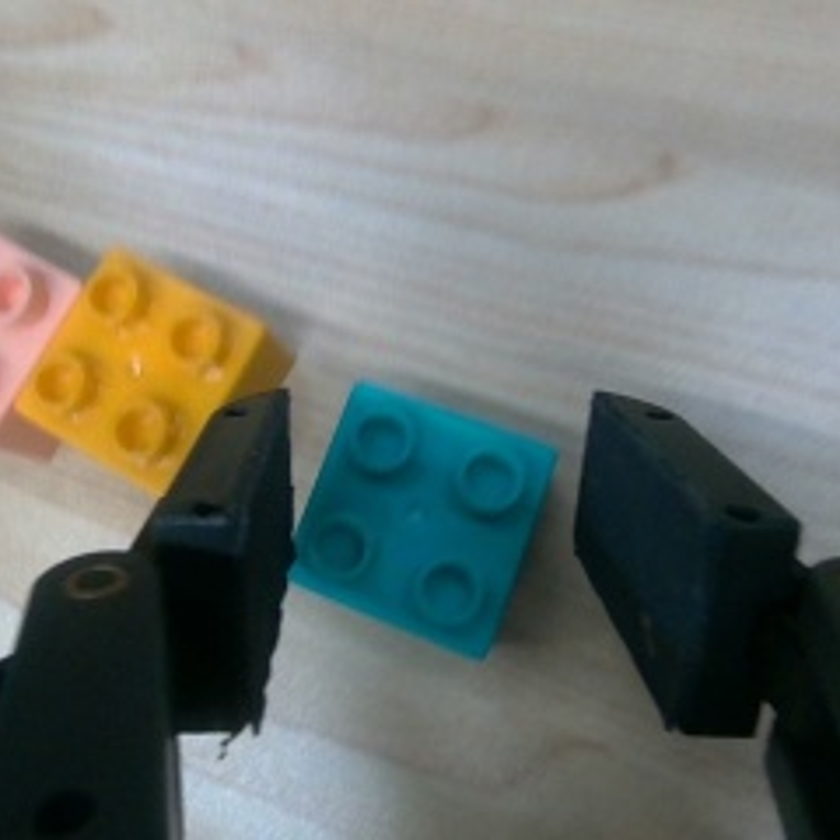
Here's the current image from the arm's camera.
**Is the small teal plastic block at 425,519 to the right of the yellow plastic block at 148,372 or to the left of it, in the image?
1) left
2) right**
2

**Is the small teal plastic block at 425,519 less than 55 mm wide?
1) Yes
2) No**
1

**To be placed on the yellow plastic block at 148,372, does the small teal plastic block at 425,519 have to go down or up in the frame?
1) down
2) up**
2

